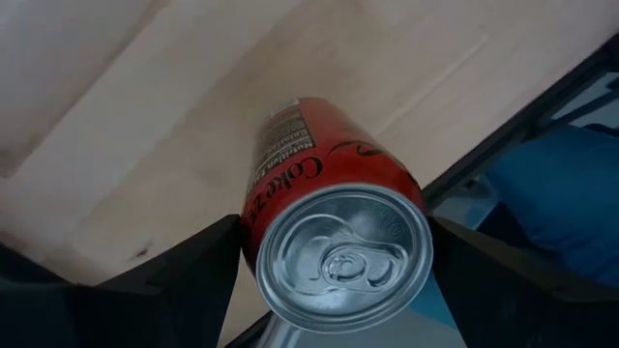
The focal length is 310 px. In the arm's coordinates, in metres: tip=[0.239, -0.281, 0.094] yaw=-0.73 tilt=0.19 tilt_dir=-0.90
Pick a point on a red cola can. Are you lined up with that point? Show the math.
Red cola can: at (329, 193)
Where the gripper would land: (340, 231)
Error right in the picture ~ -0.008 m
Error up in the picture ~ 0.022 m
Picture right, in the arm's axes = (cos(yaw), sin(yaw)) = (cos(-0.73), sin(-0.73)) = (0.745, -0.667)
Picture up, in the arm's axes = (-sin(yaw), cos(yaw)) = (0.667, 0.745)
Move = error right * picture right + error up * picture up = -0.008 * (0.745, -0.667) + 0.022 * (0.667, 0.745) = (0.009, 0.022) m
Target = tip + move = (0.239, -0.281) + (0.009, 0.022) = (0.248, -0.259) m
Length of the move = sqrt(0.009**2 + 0.022**2) = 0.024 m
Lined up (within 0.02 m)? 0.024 >= 0.02, so no
